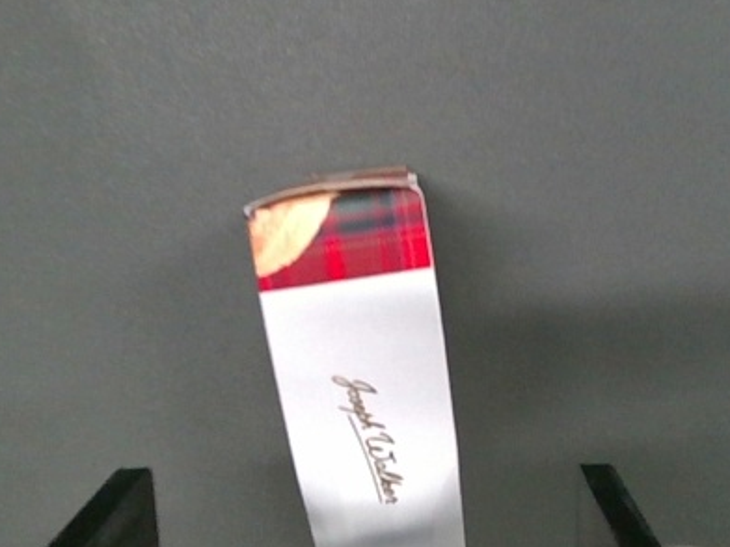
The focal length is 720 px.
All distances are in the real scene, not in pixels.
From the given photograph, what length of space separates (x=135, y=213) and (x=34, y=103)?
4.3 cm

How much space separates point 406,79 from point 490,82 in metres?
0.02

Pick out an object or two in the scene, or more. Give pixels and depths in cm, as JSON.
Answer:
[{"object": "white label", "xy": [365, 413], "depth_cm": 15.2}]

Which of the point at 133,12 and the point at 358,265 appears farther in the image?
the point at 133,12

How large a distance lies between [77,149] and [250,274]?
6.2 centimetres

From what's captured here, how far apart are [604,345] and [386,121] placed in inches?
3.75

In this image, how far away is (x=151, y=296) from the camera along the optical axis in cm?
22.4

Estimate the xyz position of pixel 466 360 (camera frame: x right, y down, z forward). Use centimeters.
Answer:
(3.2, 2.7, 22.4)

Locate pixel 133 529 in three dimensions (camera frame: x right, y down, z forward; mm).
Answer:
(-44, 48, 142)

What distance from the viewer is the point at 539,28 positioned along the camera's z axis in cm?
20.1

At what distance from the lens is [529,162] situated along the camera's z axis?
209mm

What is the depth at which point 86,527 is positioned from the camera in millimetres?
128

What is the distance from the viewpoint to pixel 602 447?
0.23 m

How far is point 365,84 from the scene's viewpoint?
0.21m

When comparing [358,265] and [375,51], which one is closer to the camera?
[358,265]

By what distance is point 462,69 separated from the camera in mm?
205

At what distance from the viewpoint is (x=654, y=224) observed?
211 mm

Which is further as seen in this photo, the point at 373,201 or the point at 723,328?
the point at 723,328
